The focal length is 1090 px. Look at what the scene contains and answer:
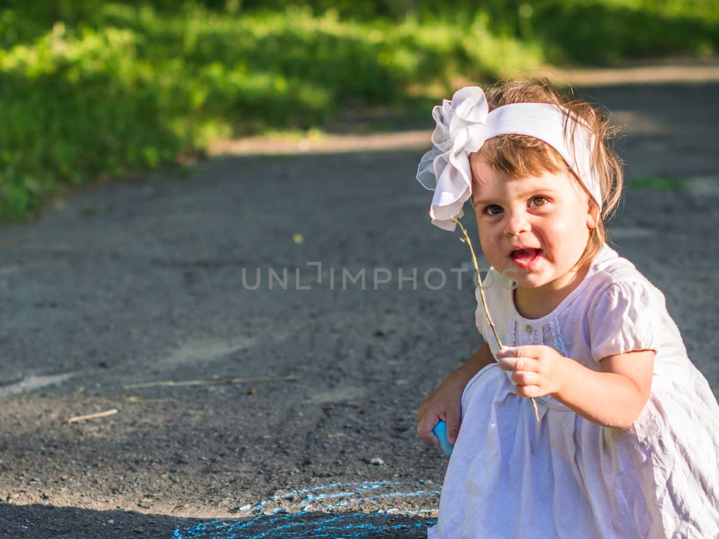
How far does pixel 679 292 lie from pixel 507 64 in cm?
846

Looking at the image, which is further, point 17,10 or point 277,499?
point 17,10

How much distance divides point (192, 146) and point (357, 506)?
19.4ft

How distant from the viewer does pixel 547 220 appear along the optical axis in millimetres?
2104

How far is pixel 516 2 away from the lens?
18.4 m

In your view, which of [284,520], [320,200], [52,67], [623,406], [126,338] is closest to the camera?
[623,406]

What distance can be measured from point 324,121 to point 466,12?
21.5 feet

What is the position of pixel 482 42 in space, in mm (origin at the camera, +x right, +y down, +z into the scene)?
(1437, -2656, 12712)

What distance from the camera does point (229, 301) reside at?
4580mm

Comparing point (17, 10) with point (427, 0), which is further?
point (427, 0)

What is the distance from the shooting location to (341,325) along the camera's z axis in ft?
13.8

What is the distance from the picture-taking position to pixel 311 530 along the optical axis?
2.57m

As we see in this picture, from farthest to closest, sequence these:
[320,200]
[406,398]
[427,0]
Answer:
[427,0]
[320,200]
[406,398]

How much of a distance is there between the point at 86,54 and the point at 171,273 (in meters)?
4.87

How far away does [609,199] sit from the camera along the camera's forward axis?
7.43 feet

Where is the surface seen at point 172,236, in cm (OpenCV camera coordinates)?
(-98, -17, 572)

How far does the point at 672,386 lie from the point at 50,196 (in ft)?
16.8

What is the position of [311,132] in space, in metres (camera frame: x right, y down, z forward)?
(-0.40, -1.15, 9.14)

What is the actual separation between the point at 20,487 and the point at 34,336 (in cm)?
138

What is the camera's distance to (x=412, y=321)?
13.9 feet

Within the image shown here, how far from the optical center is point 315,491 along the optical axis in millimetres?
2800

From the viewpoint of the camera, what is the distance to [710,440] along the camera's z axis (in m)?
2.18
